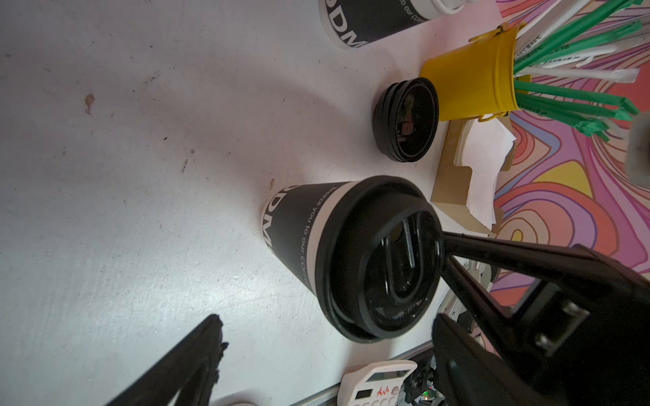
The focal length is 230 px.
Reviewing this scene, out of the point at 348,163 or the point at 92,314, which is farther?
the point at 348,163

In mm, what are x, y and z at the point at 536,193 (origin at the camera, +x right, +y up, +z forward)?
(573, 17, 618)

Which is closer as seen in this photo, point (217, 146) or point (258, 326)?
point (217, 146)

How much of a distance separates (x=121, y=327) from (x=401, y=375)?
1.144ft

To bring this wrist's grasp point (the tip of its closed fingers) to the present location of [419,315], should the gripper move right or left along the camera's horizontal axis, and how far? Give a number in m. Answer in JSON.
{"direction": "right", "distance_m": 0.056}

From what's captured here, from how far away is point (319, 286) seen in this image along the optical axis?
11.8 cm

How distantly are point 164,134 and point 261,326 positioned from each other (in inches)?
6.77

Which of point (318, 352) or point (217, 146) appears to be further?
point (318, 352)

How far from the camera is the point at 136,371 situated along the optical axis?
15.7cm

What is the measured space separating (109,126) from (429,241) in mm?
203

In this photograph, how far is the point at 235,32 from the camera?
17.7 centimetres

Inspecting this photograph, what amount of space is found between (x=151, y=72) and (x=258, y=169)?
0.091 meters

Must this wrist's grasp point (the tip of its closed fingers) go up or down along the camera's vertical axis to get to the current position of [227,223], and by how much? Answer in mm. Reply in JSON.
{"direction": "up", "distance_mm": 32}

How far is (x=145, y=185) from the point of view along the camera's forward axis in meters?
0.150

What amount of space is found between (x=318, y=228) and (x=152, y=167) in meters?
0.121

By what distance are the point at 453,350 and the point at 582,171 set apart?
0.766 m

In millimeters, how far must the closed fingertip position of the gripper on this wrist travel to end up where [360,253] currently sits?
35

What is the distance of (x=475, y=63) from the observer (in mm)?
286

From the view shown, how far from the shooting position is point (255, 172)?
0.645 ft

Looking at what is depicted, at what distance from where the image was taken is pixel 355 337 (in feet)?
0.411

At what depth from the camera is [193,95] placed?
163mm

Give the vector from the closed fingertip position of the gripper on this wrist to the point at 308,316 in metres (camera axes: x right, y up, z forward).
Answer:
(-0.019, -0.069, 0.154)

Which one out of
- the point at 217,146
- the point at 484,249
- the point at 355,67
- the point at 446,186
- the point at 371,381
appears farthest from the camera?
the point at 446,186

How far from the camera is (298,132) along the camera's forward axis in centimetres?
22.0

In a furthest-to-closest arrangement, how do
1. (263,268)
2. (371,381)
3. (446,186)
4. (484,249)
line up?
(446,186) > (371,381) > (263,268) > (484,249)

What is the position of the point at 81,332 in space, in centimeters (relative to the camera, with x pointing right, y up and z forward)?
(-14.9, -7.5, 13.8)

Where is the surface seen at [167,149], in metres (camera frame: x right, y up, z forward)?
(-0.109, 0.033, 0.157)
